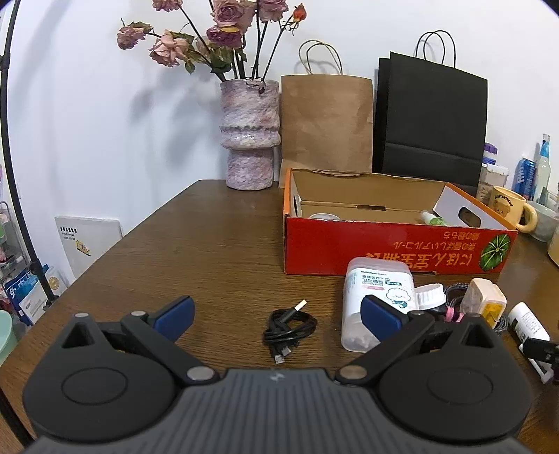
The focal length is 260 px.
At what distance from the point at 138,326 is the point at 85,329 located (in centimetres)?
2.2

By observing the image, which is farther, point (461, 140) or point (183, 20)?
point (183, 20)

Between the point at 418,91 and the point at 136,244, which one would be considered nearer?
the point at 136,244

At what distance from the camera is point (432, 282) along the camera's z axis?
10.91 inches

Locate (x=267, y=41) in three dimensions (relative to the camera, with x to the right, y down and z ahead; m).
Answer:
(-0.027, -0.473, 0.516)

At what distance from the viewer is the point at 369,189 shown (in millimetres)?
479

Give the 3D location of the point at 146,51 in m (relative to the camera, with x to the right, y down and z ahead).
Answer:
(-0.382, -0.526, 0.546)

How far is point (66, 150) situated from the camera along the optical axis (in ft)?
2.312

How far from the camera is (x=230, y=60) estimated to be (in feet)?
1.485

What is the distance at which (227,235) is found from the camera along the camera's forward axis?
383 millimetres

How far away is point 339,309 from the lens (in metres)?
0.246

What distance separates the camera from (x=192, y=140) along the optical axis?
0.659 m

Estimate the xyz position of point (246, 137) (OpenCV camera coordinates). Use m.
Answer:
(-0.065, -0.197, 0.510)

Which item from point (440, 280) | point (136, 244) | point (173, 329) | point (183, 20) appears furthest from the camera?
point (183, 20)

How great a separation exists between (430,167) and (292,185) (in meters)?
0.326

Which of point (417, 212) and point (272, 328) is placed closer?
point (272, 328)

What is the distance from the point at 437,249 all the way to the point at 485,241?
0.262 feet

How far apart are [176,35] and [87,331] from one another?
0.514 metres

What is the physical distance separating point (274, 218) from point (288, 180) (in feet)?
0.281

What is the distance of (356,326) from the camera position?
0.182 metres

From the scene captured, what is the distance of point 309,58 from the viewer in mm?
527

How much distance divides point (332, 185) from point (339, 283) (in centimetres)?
24.8

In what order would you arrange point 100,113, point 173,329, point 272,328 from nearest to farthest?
point 173,329 < point 272,328 < point 100,113
